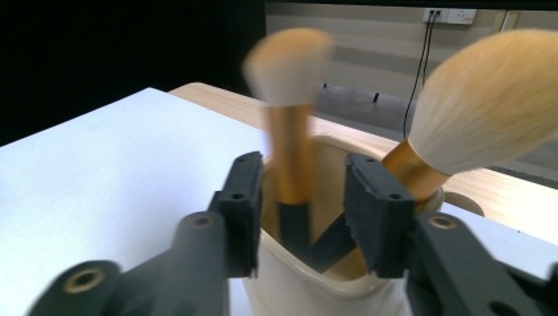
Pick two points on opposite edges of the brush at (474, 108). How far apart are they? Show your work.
Physical span ≈ 3.8 cm
Edges: (449, 59), (502, 161)
Span in pixels = √((502 - 449)² + (161 - 59)²) = 115 px
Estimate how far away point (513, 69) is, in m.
0.082
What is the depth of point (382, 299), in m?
0.082
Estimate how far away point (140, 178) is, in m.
0.327
